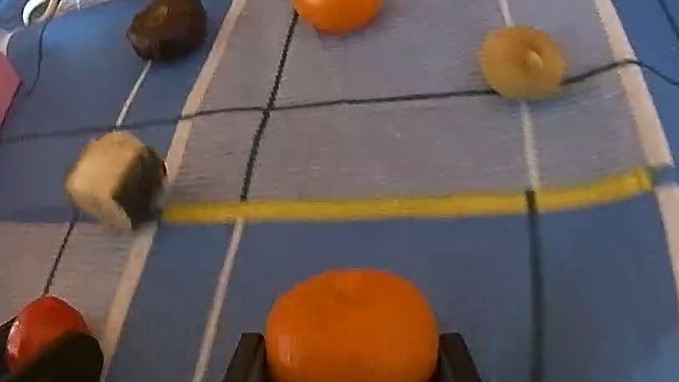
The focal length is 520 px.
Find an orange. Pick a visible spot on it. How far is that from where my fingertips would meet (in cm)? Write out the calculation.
Where the fingertips would meet: at (354, 351), depth: about 12.9 cm
Orange: at (353, 346), depth: about 10.0 cm
Forward = object depth - fingertip depth = 10.0 - 12.9 = -2.9 cm
Right of the fingertips: about 0.0 cm
Down from the fingertips: about -1.0 cm
Distance = sqrt(forward^2 + right^2 + down^2) = sqrt((-2.9)^2 + 0.0^2 + (-1.0)^2) = 3.1 cm
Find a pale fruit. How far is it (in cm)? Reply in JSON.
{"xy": [522, 61], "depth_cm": 15.3}
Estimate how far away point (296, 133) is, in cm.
18.4
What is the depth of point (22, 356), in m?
0.131
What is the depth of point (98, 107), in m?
0.226
